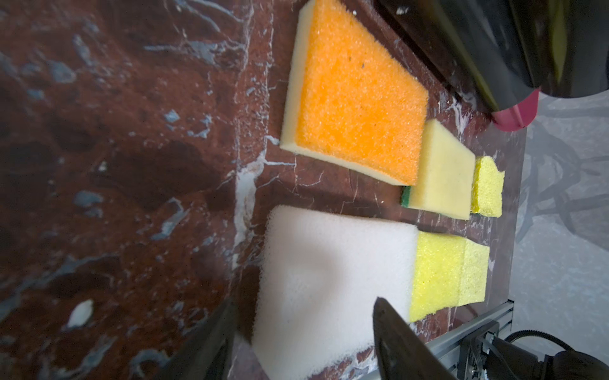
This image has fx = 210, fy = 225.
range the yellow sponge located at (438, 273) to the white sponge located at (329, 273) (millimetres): 154
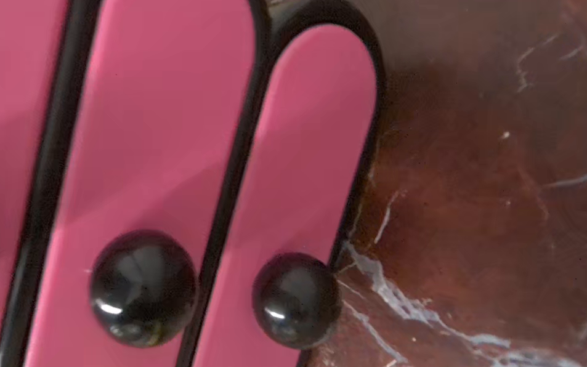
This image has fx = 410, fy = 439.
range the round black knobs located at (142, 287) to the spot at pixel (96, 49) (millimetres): 61
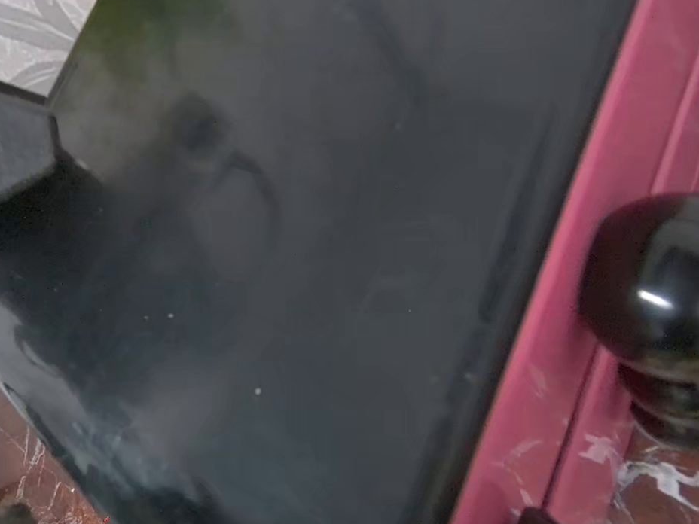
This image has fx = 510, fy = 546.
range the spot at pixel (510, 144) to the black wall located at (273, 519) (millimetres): 71
